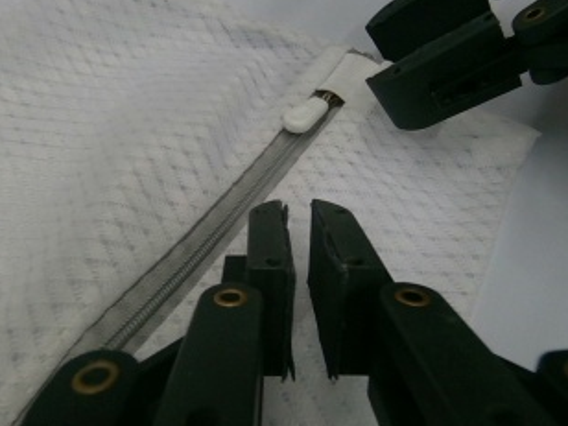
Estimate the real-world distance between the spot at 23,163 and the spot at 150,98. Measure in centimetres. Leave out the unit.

4.9

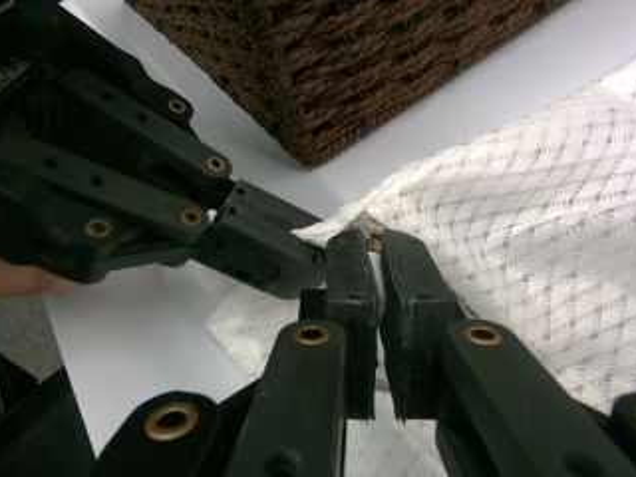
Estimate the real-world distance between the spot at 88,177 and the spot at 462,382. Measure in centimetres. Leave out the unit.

9.1

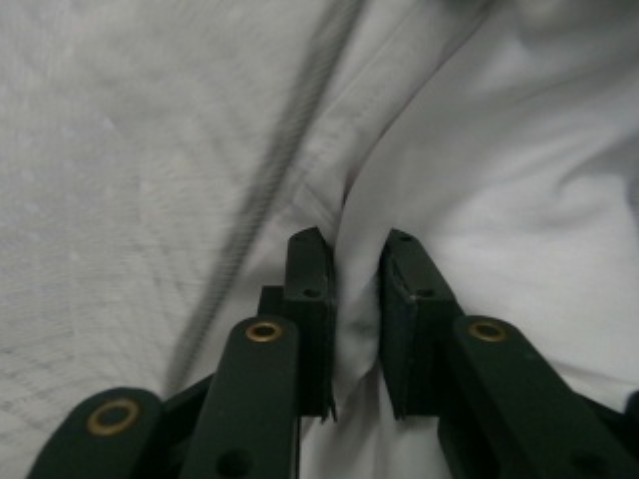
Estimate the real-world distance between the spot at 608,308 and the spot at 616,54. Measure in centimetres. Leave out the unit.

6.3

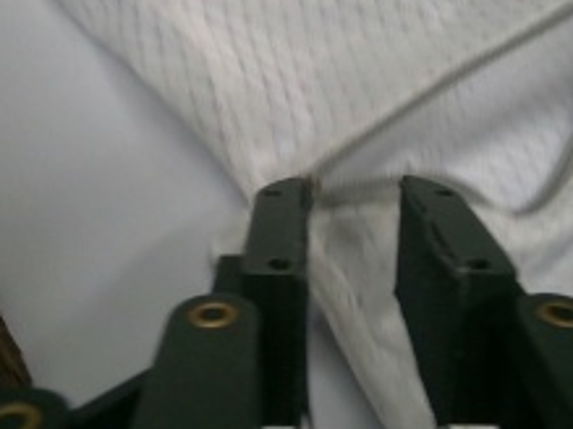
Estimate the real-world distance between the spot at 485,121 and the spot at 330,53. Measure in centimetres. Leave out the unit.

4.8

